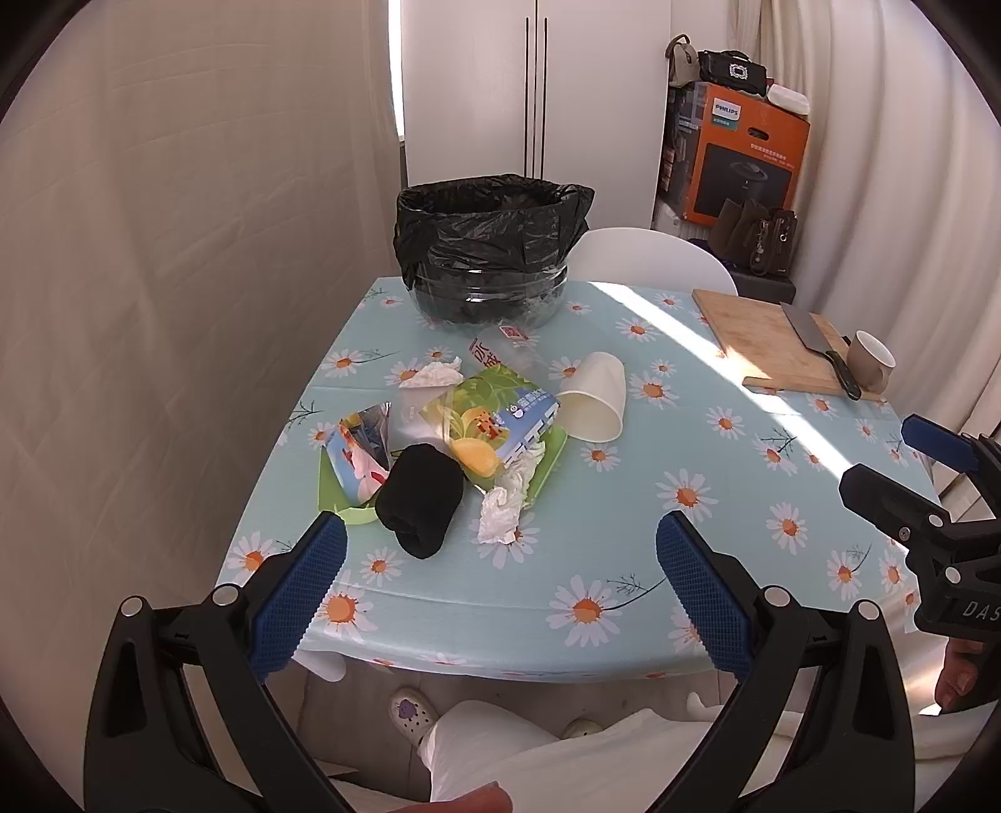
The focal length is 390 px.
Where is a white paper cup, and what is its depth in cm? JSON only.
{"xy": [594, 398], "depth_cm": 37.6}
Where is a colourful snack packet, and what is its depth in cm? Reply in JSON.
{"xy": [495, 416], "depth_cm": 33.8}
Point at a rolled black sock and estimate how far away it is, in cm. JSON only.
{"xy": [420, 494], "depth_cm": 29.0}
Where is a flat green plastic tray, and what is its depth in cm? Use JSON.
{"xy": [550, 447], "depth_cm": 36.2}
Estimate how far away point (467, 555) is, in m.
0.31
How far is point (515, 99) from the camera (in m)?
1.07
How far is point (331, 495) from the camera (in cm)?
32.2
